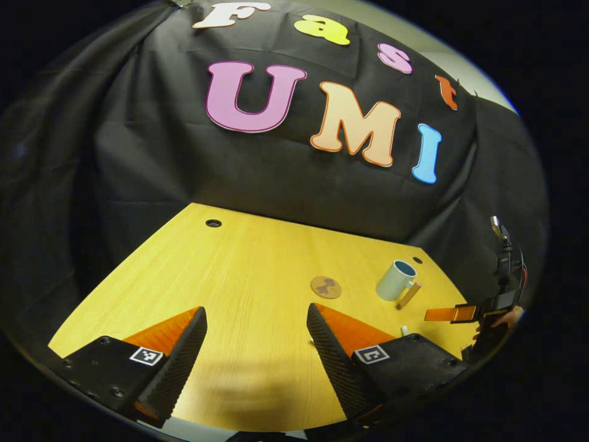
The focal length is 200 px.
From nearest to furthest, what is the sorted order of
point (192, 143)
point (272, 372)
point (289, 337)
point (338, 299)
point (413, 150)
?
point (272, 372) < point (289, 337) < point (338, 299) < point (192, 143) < point (413, 150)

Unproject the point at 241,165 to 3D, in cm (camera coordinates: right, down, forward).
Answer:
(-17.6, -21.9, 63.2)

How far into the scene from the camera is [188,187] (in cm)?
62.1

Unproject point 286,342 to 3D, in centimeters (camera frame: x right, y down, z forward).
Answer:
(-0.3, 23.4, 27.7)

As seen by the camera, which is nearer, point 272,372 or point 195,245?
point 272,372

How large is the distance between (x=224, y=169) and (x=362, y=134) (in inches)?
20.97

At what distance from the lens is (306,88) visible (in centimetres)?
54.6

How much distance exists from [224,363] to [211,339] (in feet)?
0.169

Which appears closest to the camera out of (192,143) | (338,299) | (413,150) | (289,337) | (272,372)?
(272,372)

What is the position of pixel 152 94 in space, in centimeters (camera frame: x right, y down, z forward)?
(-47.2, -53.5, 41.9)

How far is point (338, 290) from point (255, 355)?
0.952 feet

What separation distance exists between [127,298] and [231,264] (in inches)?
9.90

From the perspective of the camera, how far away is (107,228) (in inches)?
21.54

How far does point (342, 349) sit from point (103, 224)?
94.1cm

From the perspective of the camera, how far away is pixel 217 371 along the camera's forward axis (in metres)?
0.181

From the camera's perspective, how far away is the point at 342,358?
0.075 meters

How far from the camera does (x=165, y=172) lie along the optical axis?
0.562 m

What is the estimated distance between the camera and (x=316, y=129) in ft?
2.040

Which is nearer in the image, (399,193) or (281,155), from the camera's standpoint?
(281,155)

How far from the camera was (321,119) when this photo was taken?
1.990ft

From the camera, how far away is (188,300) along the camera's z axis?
282 millimetres

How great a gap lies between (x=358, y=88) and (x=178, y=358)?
2.908 ft
